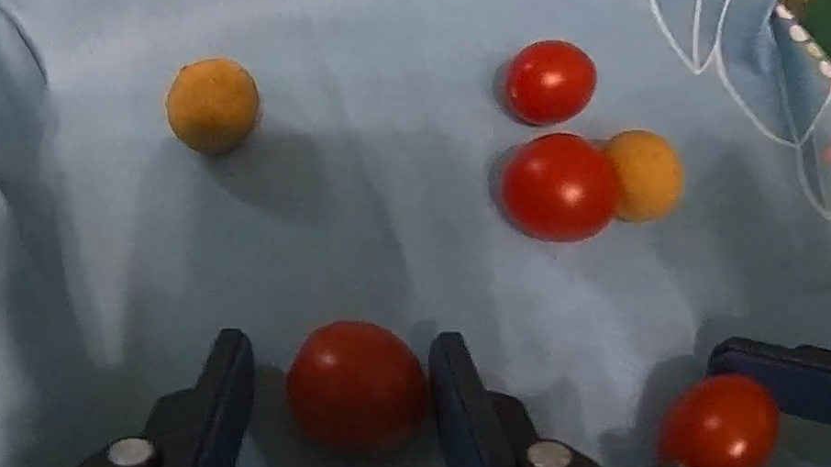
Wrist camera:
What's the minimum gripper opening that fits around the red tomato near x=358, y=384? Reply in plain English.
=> Width-wise, the red tomato near x=358, y=384 comes in at 1.1 inches.
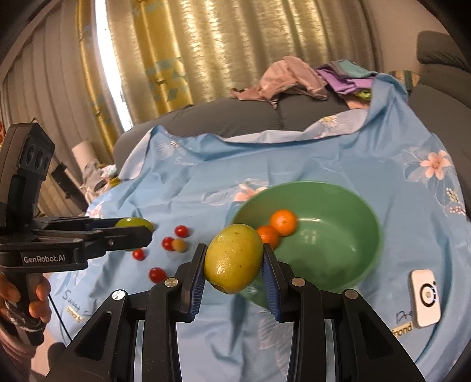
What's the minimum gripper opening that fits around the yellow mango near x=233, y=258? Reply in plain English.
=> Width-wise, the yellow mango near x=233, y=258 comes in at 1.3 inches.
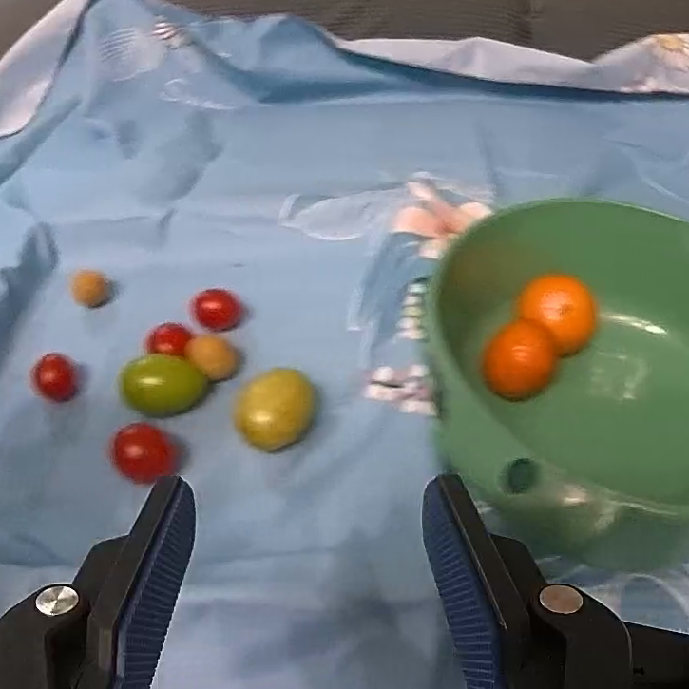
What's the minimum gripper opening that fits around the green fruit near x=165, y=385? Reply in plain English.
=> Width-wise, the green fruit near x=165, y=385 comes in at 1.3 inches.
